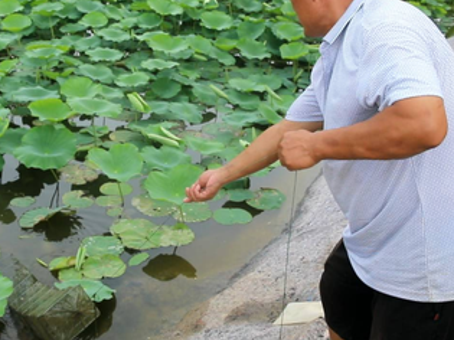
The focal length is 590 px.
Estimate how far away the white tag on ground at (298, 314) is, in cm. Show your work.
Endpoints: (276, 319), (323, 316)
Actual size ≈ 16.3 cm
Size in the image = √((323 − 276)² + (319 − 316)²) = 47 px
Depth = focal length × actual size / size in the image = 590 × 16.3 / 47 = 204.6 cm
